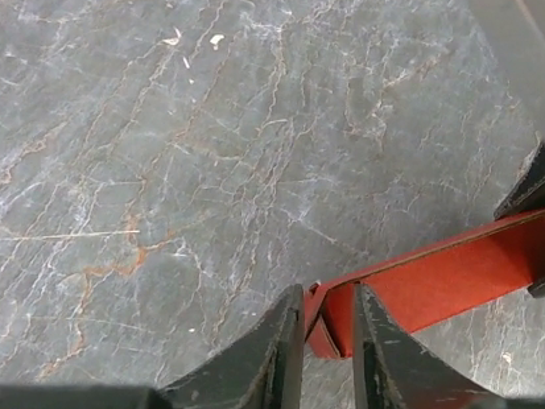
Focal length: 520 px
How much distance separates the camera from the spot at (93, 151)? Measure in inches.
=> around 11.1 in
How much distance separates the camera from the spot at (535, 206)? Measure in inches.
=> around 6.5 in
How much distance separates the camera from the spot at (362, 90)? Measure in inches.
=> around 11.5 in
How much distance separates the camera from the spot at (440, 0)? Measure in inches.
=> around 12.4 in
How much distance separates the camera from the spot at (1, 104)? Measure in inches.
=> around 11.7 in
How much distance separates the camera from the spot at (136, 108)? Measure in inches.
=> around 11.5 in
